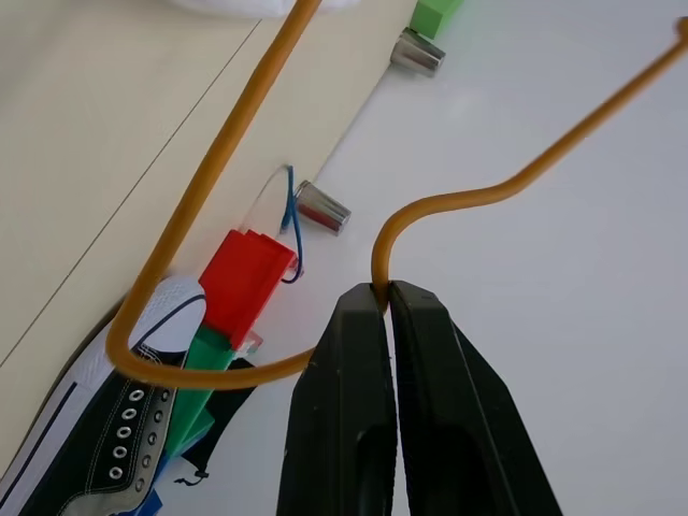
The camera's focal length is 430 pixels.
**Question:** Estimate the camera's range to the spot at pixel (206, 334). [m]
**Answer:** 0.445

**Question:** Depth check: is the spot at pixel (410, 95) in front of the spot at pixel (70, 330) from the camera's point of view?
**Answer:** no

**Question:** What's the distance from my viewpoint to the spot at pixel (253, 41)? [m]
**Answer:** 0.291

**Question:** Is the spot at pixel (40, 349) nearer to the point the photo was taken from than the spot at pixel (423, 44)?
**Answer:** yes

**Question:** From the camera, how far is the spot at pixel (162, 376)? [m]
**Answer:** 0.098

